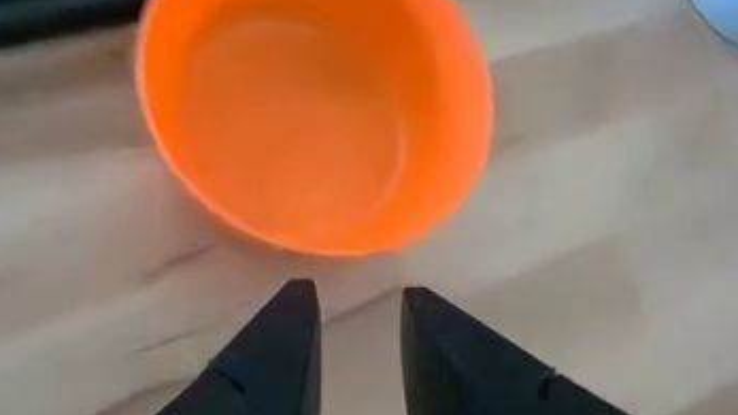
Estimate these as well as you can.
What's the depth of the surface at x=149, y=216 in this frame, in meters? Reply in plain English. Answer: The surface at x=149, y=216 appears at a camera distance of 0.235 meters.
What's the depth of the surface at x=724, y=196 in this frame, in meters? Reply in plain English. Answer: The surface at x=724, y=196 appears at a camera distance of 0.333 meters.
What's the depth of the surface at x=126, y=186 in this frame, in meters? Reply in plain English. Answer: The surface at x=126, y=186 appears at a camera distance of 0.235 meters.
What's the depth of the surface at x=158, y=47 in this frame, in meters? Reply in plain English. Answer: The surface at x=158, y=47 appears at a camera distance of 0.222 meters.
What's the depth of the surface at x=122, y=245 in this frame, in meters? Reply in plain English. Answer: The surface at x=122, y=245 appears at a camera distance of 0.228 meters.
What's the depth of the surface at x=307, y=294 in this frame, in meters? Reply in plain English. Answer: The surface at x=307, y=294 appears at a camera distance of 0.101 meters.
